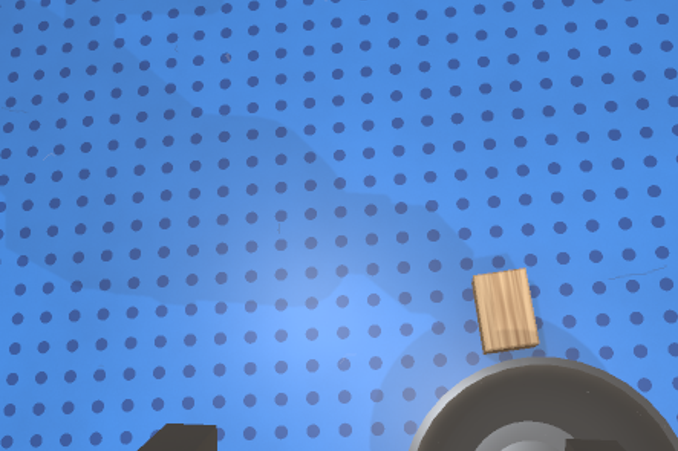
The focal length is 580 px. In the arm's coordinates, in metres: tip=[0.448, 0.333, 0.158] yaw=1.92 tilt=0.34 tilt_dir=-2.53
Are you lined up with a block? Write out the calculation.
Block: pixel (504, 311)
Spot straight below the gripper: (411, 432)
Gap right in the picture ≈ 0.039 m
Gap up in the picture ≈ 0.053 m
Picture right, in the arm's axes = (cos(yaw), sin(yaw)) = (cos(1.92), sin(1.92)) = (-0.342, 0.940)
Picture up, in the arm's axes = (-sin(yaw), cos(yaw)) = (-0.940, -0.342)
Move = gap right × picture right + gap up × picture up = 0.039 × (-0.342, 0.940) + 0.053 × (-0.940, -0.342) = (-0.063, 0.019) m
Goal = tip + move = (0.448, 0.333) + (-0.063, 0.019) = (0.385, 0.352) m
Length of the move = √((-0.063)² + 0.019²) = 0.066 m
Lined up (within 0.02 m)? 0.066 ≥ 0.02, so no
